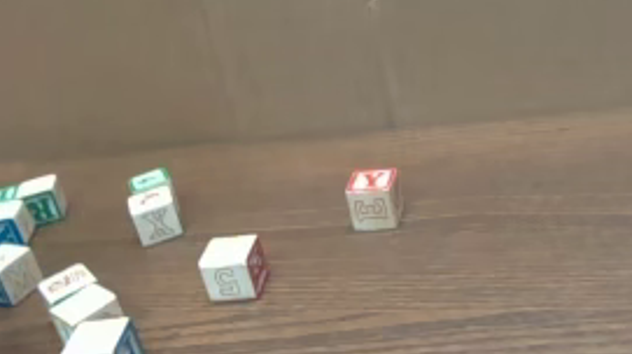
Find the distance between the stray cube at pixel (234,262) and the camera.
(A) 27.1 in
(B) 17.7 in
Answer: B
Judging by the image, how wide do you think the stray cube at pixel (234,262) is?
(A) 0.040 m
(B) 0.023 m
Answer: A
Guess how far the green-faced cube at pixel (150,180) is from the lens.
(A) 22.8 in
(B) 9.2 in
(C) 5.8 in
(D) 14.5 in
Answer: A
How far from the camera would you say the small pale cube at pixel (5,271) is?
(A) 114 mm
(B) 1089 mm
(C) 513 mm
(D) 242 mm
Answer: C
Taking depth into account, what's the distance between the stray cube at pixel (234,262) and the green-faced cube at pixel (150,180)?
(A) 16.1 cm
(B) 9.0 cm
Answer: A
